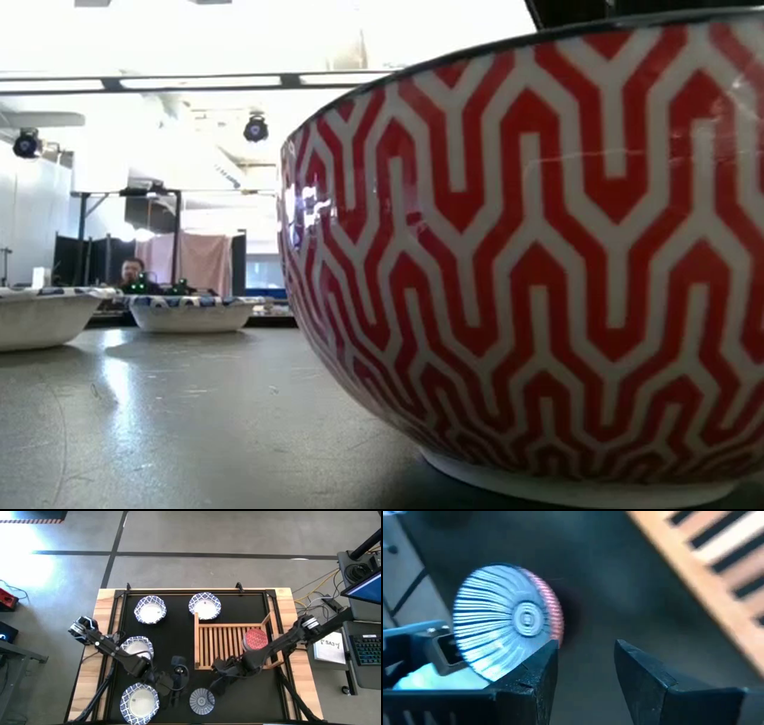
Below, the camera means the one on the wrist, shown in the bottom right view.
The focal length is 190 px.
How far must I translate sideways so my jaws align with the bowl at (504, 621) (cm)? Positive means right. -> -9
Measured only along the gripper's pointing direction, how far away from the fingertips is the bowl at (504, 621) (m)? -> 0.11
